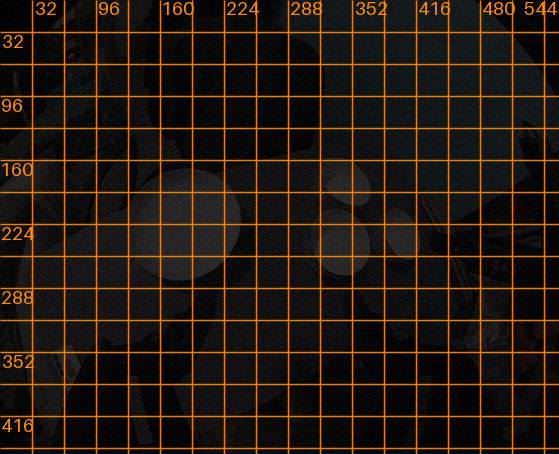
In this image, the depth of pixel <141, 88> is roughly 125.6 centimeters.
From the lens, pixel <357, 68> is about 46.6 centimeters away.
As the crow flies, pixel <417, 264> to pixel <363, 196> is 20.5 centimeters.
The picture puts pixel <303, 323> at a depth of 30.1 centimeters.
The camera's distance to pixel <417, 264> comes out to 40.3 centimeters.
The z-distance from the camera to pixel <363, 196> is 38.0 centimeters.
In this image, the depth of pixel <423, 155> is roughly 45.0 centimeters.
